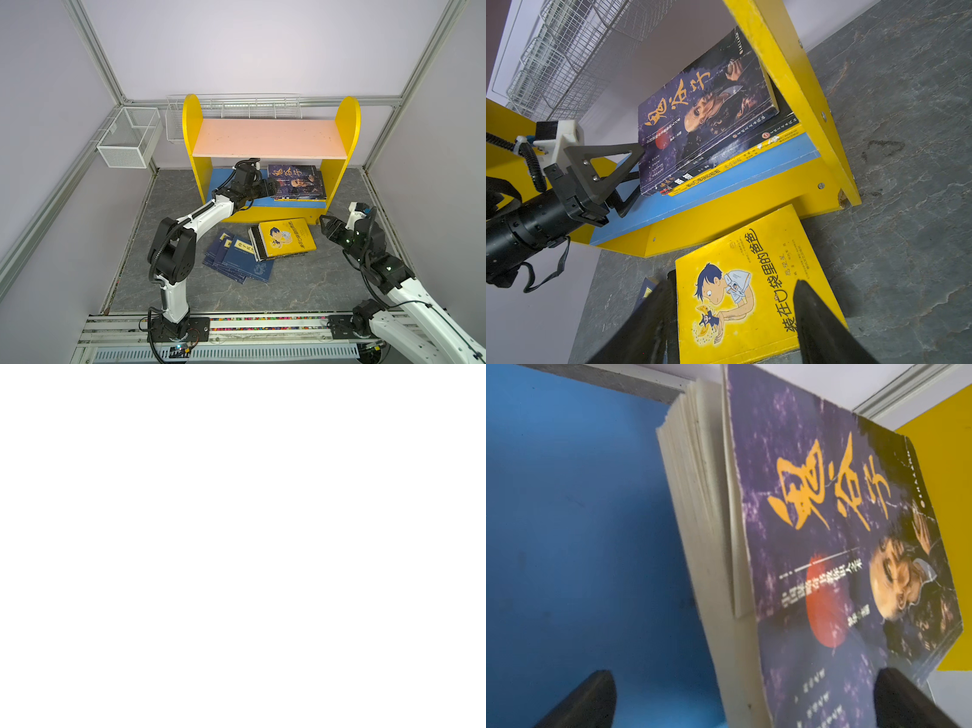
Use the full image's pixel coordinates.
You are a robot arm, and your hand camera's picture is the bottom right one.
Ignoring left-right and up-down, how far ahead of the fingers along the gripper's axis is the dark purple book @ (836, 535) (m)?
0.050 m
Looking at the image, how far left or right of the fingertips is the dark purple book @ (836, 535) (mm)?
right by 45 mm
